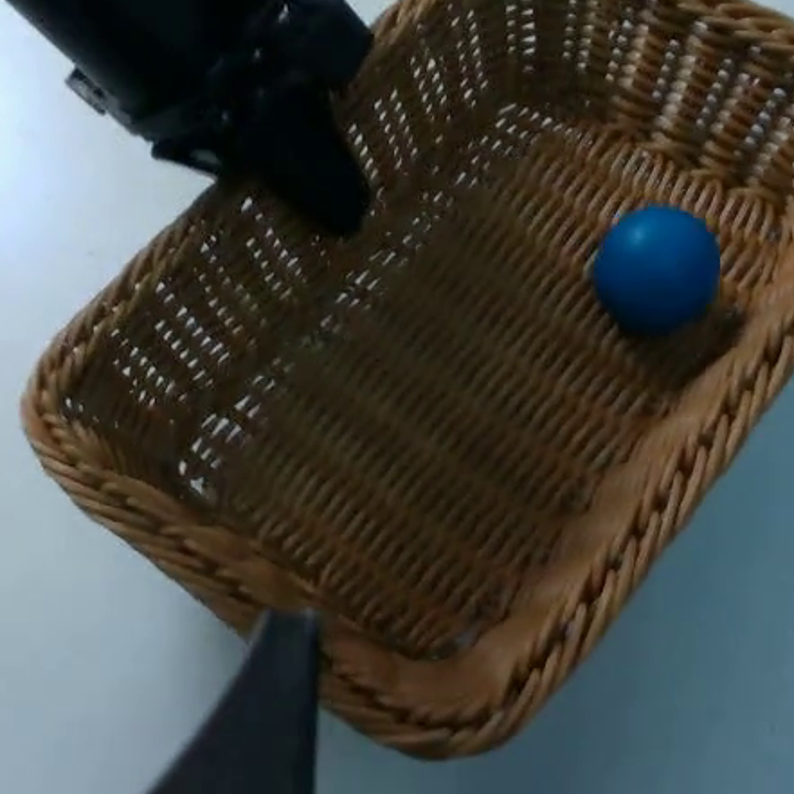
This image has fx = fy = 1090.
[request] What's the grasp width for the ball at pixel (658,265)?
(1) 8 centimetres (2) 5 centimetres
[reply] 2
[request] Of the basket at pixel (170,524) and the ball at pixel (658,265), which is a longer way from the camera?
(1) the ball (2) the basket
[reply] 1
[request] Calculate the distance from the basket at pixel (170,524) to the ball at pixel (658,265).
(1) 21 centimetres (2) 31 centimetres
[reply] 1
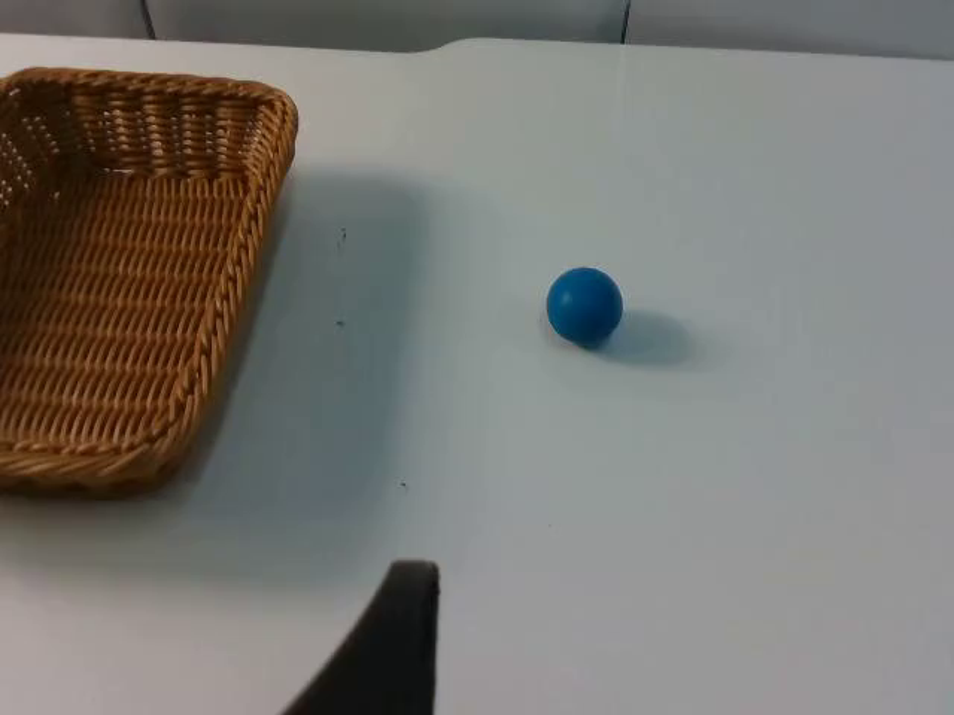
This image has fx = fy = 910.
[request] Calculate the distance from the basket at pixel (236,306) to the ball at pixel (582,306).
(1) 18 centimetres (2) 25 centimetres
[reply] 1
